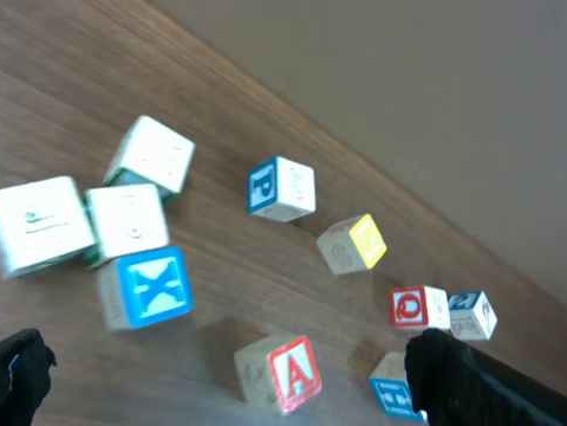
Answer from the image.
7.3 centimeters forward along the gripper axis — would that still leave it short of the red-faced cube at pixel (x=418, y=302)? yes
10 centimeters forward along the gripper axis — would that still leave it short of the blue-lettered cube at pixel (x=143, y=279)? no
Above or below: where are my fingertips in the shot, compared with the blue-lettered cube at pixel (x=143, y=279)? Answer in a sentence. The fingertips appear below the blue-lettered cube at pixel (x=143, y=279) in the shot.
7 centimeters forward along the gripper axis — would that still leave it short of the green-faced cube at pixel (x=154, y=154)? yes
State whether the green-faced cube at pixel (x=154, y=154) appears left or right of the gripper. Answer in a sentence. To bring the tool in line with the green-faced cube at pixel (x=154, y=154), nudge it left.
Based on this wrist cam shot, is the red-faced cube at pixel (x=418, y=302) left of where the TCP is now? no
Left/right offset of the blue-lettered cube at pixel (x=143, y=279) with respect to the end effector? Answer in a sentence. The left-right offset of the blue-lettered cube at pixel (x=143, y=279) with respect to the end effector is 38 millimeters to the left.
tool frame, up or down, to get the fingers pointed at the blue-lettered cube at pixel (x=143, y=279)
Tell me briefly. Move down.
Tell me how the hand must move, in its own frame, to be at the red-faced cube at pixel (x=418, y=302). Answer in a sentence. The gripper should go 138 millimeters to the right, 112 millimeters down and 157 millimeters forward.
